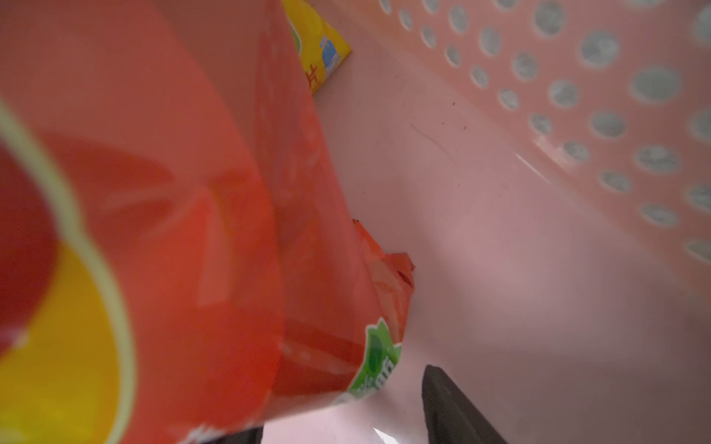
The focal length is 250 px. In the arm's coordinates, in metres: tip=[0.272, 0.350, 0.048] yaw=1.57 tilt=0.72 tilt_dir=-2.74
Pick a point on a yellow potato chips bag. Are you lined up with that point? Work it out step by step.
Yellow potato chips bag: pixel (331, 45)
Spot straight below the gripper: (367, 354)
Gap right in the image ≈ -0.014 m
Gap up in the image ≈ 0.152 m
Image right, in the arm's axes = (cos(yaw), sin(yaw)) = (cos(1.57), sin(1.57)) = (0.001, 1.000)
Image up, in the arm's axes = (-sin(yaw), cos(yaw)) = (-1.000, 0.001)
Move = gap right * image right + gap up * image up = -0.014 * (0.001, 1.000) + 0.152 * (-1.000, 0.001) = (-0.152, -0.014) m
Target = tip + move = (0.272, 0.350) + (-0.152, -0.014) = (0.120, 0.336) m
Length of the move = sqrt((-0.152)^2 + (-0.014)^2) = 0.153 m
Lined up (within 0.02 m)? 0.153 >= 0.02, so no
